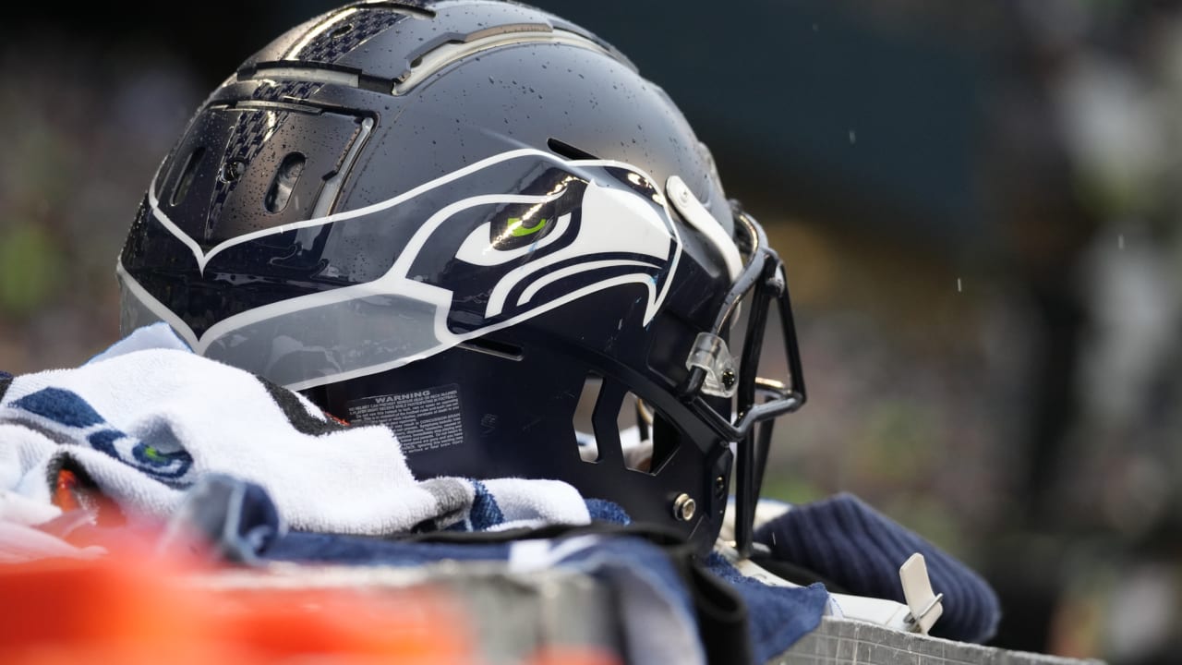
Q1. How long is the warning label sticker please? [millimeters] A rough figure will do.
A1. 51 millimeters

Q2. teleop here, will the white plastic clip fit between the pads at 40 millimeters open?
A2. Yes

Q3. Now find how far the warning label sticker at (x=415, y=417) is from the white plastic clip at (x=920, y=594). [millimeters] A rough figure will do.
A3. 244 millimeters

